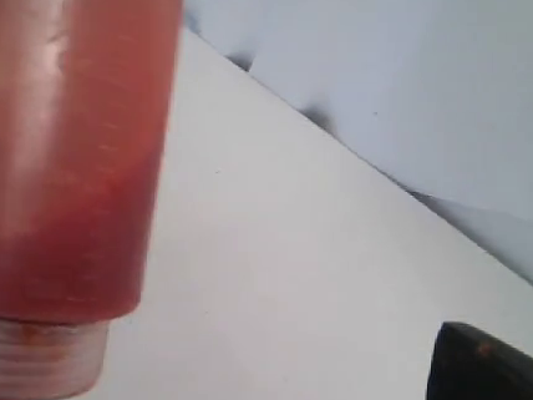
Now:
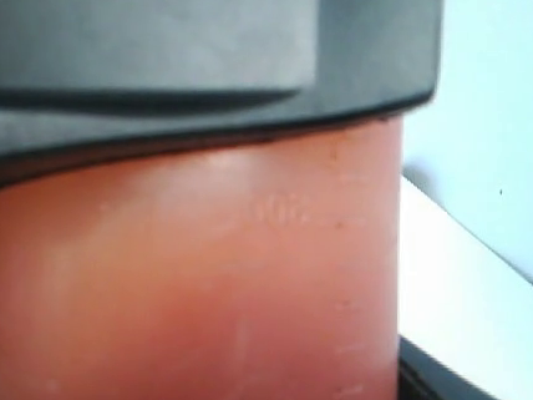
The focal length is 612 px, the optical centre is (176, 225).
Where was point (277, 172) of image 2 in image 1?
out of view
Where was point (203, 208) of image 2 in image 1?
out of view
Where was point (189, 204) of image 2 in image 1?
out of view
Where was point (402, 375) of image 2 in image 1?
on the gripper
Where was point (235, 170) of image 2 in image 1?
out of view
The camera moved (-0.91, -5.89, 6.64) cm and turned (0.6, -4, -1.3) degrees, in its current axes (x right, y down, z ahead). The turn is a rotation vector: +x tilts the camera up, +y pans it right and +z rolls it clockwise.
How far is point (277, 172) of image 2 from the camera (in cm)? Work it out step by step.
In image 1: out of view, so can't triangulate
Depth ≈ 7.7 cm
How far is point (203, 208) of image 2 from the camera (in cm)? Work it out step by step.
In image 1: out of view, so can't triangulate
Depth ≈ 7.5 cm
